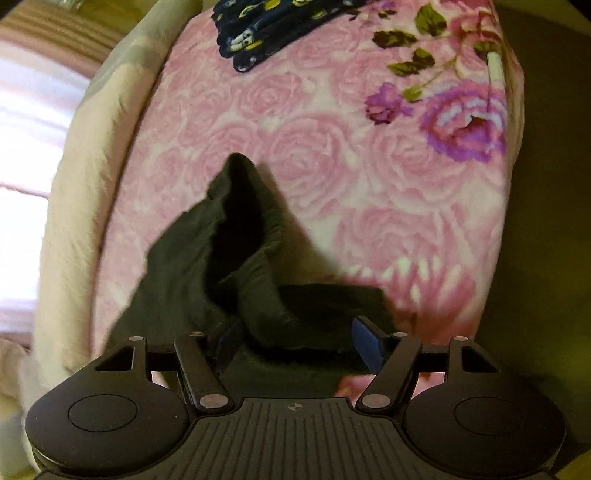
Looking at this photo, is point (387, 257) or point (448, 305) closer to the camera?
point (448, 305)

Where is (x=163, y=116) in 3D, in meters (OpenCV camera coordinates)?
(-0.301, -0.322, 0.526)

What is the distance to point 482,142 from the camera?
208 millimetres

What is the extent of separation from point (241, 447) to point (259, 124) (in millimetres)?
387

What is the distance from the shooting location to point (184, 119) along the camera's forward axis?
1.548ft

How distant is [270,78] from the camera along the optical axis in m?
0.36

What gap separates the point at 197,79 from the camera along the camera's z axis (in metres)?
0.48

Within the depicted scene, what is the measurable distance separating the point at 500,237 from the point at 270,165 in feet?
0.89

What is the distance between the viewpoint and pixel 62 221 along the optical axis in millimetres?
609

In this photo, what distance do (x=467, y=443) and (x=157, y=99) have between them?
30.99 inches

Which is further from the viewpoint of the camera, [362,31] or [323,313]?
[362,31]

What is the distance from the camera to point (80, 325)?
564 millimetres

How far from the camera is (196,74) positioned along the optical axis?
0.48 meters

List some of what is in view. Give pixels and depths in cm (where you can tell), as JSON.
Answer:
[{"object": "dark blue flowered garment", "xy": [258, 33], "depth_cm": 32.7}, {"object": "cream sheet", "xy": [92, 166], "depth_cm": 53.8}, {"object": "blanket", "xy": [369, 166], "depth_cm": 27.0}, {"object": "black garment", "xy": [243, 266]}]

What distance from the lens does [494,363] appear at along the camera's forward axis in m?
0.07

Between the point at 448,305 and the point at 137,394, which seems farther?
the point at 448,305

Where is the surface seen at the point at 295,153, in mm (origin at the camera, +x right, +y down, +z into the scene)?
(1, -125, 320)

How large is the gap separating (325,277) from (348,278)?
2.6cm
